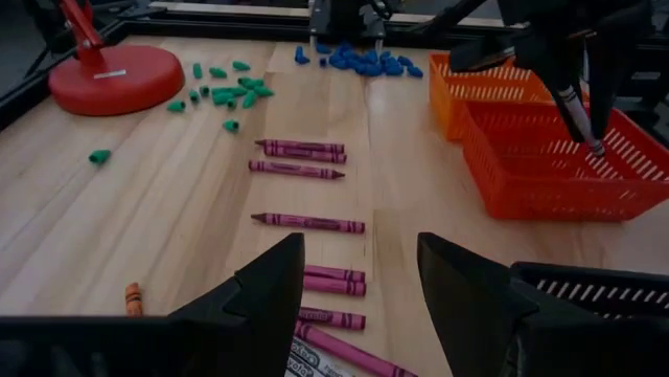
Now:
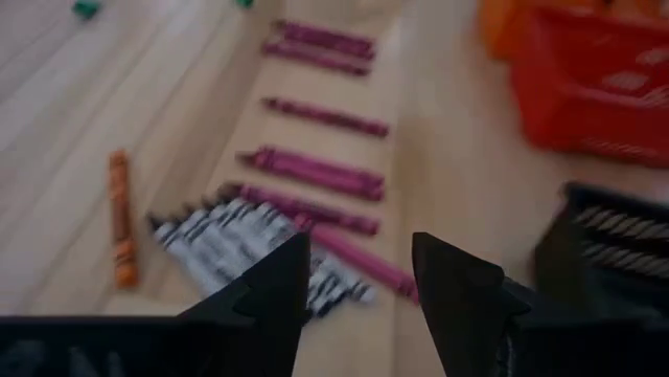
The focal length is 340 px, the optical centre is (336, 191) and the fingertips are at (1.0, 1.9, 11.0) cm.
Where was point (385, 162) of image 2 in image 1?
[364, 258]
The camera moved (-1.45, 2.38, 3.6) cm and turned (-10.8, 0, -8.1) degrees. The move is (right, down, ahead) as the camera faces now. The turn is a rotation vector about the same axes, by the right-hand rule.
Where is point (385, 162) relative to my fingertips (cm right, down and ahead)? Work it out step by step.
In image 1: (364, 258)
Lens distortion: small
Without the rotation = (364, 258) rotated by (10.8, 0, 8.1) degrees = (358, 196)
Disparity in y = 196 - 162 = 34 px
Pixels from centre = 196 - 191 = 5 px
Depth = (focal length * move down - pixels from centre * move ahead) / disparity = (340 * 2.38 - 5 * 3.6) / 34 = (809.2 - 18) / 34 = 791.2 / 34 = 23.3 cm
Right of the camera = (x - centre x) * depth / focal length = (385 - 336) * 23.3 / 340 = 3.4 cm
Down from the camera = (y - centre y) * depth / focal length = (162 - 191) * 23.3 / 340 = -2.0 cm
From the fingertips = (right, down, depth) - fingertips = (3.4, -2.0, 23.3) - (1.0, 1.9, 11.0) = (2.4, -3.9, 12.3) cm
Is that point where the fingertips would close? no
